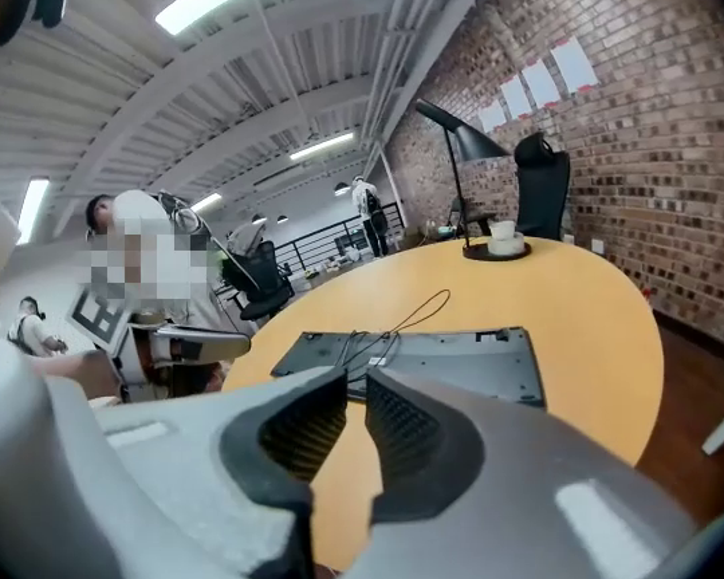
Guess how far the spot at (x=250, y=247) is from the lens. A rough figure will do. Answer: It's 2.0 m away.
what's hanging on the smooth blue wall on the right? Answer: the wall on the right is actually brick, and it has sheets of white paper on it.
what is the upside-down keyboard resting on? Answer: the keyboard is on the yellow table.
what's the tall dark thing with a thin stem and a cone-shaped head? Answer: a desk lamp
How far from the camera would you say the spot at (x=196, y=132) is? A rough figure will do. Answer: 1.9 m from the camera.
